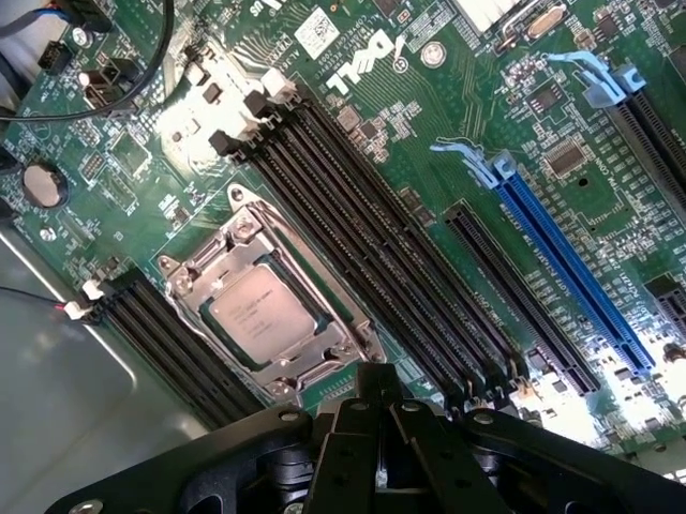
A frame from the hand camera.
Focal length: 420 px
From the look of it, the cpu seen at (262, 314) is 19.2 cm from the camera.
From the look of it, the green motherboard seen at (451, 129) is 15.0 cm from the camera.
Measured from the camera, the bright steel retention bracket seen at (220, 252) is 18.9 cm away.
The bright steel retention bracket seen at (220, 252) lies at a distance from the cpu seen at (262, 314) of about 3.4 cm.
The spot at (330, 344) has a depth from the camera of 19.0 cm.
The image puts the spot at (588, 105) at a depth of 13.6 cm.
